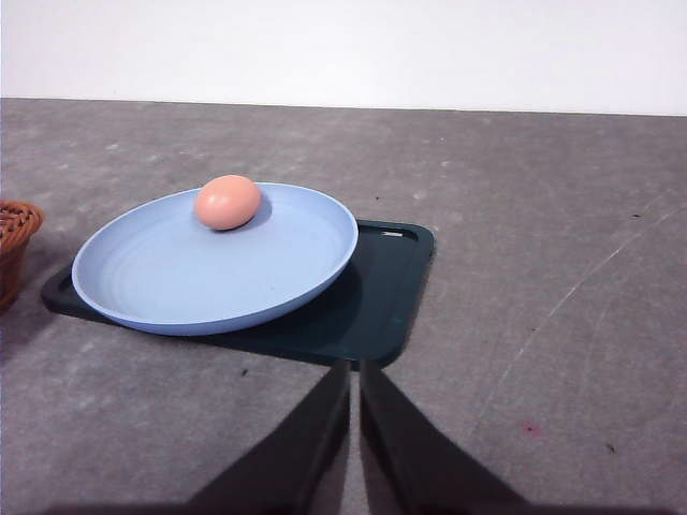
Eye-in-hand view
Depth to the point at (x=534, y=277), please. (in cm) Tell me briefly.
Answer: Around 35.2 centimeters.
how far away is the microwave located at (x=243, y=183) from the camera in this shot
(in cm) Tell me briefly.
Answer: The camera can't see the microwave from here.
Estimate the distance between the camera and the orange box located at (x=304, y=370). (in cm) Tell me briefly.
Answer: This photo doesn't show any orange box.
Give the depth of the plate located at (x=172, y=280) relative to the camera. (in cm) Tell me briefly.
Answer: 35.2 centimeters from the camera.
